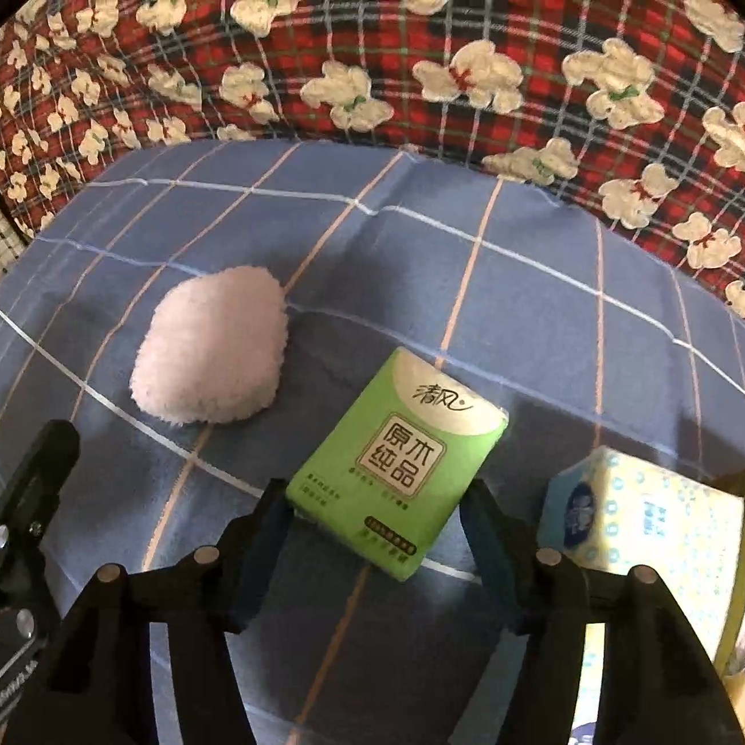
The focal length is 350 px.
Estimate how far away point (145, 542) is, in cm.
12.2
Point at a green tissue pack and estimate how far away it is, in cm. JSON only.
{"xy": [388, 477], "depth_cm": 10.6}
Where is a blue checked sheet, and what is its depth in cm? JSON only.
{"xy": [572, 329], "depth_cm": 17.8}
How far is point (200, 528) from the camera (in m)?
0.128
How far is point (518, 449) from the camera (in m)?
0.148
